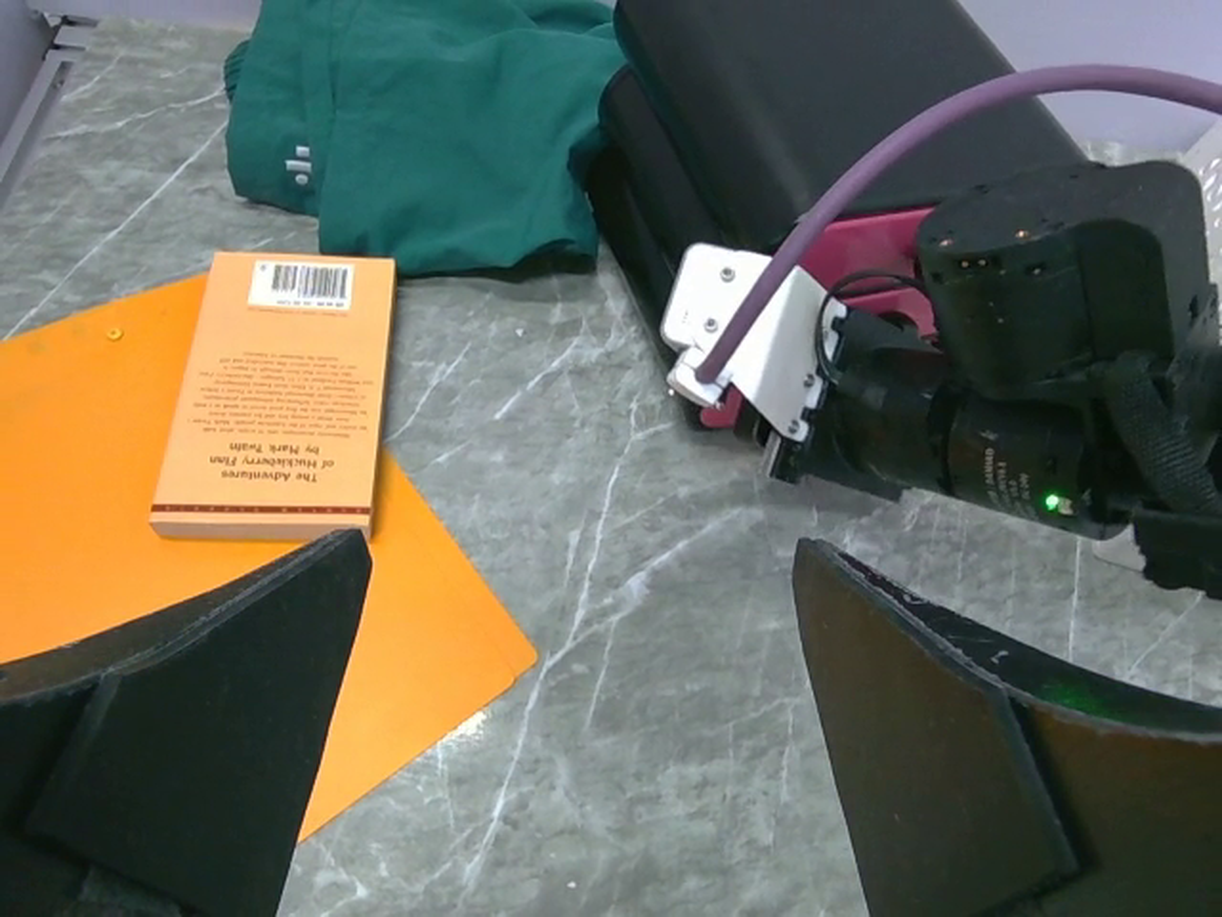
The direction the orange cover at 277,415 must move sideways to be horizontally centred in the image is right.
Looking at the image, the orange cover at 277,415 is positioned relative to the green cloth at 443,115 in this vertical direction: down.
